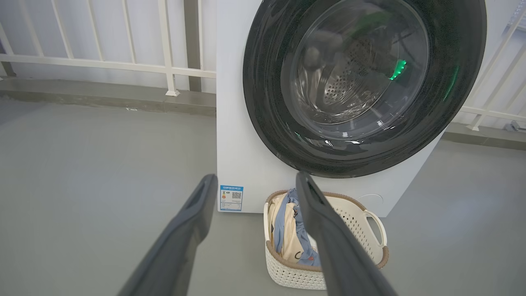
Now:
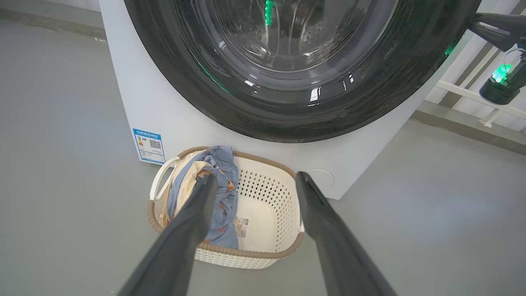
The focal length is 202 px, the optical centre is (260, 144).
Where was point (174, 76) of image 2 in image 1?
[272, 141]
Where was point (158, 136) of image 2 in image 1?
[241, 188]
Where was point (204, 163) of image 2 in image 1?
[293, 204]
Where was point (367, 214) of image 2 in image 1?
[413, 226]
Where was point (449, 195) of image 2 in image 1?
[467, 198]
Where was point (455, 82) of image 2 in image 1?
hidden
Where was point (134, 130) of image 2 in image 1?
[221, 186]
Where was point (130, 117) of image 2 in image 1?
[222, 177]
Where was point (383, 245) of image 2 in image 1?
[435, 250]
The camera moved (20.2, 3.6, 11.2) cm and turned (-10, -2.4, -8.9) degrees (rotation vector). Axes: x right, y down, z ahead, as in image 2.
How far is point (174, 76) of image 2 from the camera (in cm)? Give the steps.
Match in image 1: (272, 141)
Lens distortion: small
With the camera's turn undone = (272, 141) rotated by (10, 2.4, 8.9) degrees = (284, 108)
Disparity in x = 284 - 174 = 110 px
Pixels from centre = 284 - 260 = 24 px
Depth = (focal length × move right - pixels from centre × move ahead) / disparity = (202 × 20.2 - 24 × 11.2) / 110 = (4080.4 - 268.8) / 110 = 3811.6 / 110 = 34.7 cm
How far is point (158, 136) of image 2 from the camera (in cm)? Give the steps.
Match in image 1: (241, 188)
Lens distortion: small
With the camera's turn undone = (241, 188) rotated by (10, 2.4, 8.9) degrees = (246, 149)
Disparity in x = 246 - 158 = 88 px
Pixels from centre = 246 - 260 = -14 px
Depth = (focal length × move right - pixels from centre × move ahead) / disparity = (202 × 20.2 - (-14) × 11.2) / 88 = (4080.4 - (-156.8)) / 88 = 4237.2 / 88 = 48.1 cm
